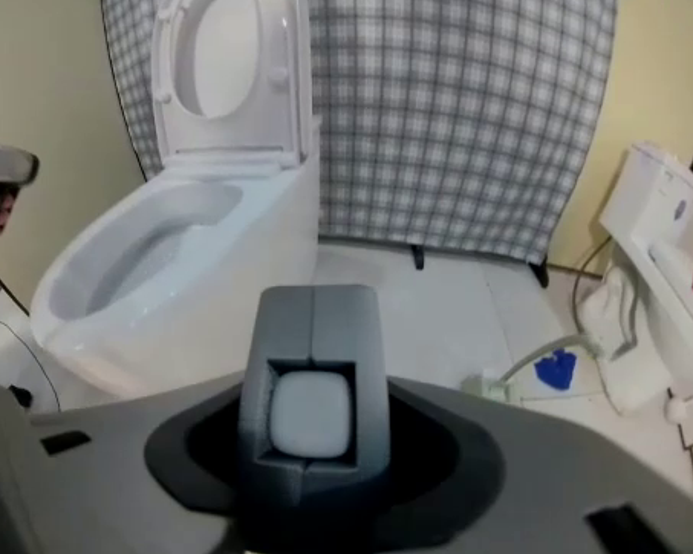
* **dist the spot at (335, 159) to the spot at (289, 60) (inches):** 15.8
* **the spot at (289, 60) camera depth (inches):** 11.8
* **true distance the spot at (404, 86) to the spot at (292, 179) (inches):** 17.5
* **the spot at (335, 159)/the spot at (404, 86) farther from lens:** spot at (335, 159)
